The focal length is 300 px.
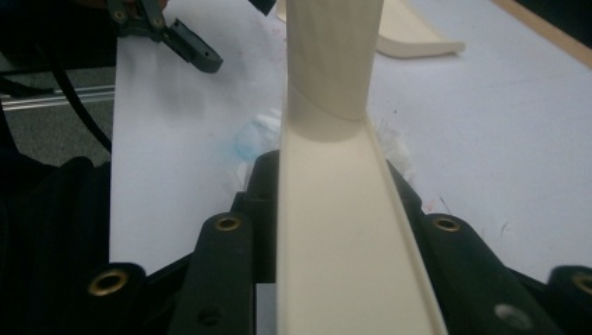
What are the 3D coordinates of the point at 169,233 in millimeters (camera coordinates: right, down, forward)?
(-72, 38, 173)

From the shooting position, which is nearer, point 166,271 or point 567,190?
point 166,271

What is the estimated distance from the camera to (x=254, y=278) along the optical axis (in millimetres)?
62

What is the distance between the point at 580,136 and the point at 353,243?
31.3 cm

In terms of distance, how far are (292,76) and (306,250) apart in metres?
0.054

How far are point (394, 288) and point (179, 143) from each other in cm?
18.8

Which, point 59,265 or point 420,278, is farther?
point 59,265

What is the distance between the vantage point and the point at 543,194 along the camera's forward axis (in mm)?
220

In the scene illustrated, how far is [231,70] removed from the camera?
272mm

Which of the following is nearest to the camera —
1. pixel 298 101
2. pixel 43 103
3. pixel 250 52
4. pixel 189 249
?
pixel 298 101

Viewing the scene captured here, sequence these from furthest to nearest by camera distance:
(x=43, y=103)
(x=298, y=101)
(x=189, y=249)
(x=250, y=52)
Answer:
(x=43, y=103), (x=250, y=52), (x=189, y=249), (x=298, y=101)

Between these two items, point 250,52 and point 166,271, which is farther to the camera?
point 250,52

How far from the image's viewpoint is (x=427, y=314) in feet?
0.190

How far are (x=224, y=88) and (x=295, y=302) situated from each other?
22.5cm

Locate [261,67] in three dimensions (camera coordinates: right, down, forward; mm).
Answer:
(-31, -92, 279)

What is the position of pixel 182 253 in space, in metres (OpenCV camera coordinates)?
(-0.062, 0.047, 0.166)

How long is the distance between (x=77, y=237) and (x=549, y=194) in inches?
13.58

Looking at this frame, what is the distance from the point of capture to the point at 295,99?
9.8 centimetres

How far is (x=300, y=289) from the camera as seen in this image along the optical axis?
0.063m

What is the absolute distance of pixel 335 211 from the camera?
0.077 m

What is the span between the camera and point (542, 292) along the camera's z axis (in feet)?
0.206

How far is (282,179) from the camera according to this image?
85 millimetres
